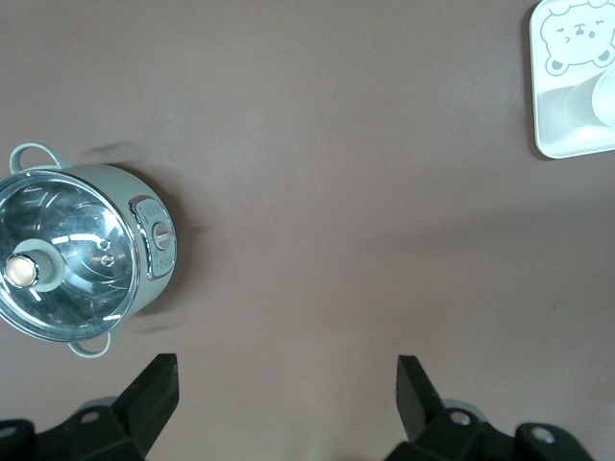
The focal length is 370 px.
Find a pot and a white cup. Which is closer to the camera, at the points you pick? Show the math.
Pot: pixel (88, 244), depth ≈ 57.1 cm
White cup: pixel (588, 106), depth ≈ 46.6 cm
Depths: 46.6 < 57.1
Closer to the camera: white cup
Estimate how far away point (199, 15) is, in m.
0.552
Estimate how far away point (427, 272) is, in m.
0.602
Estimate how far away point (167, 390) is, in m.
0.141
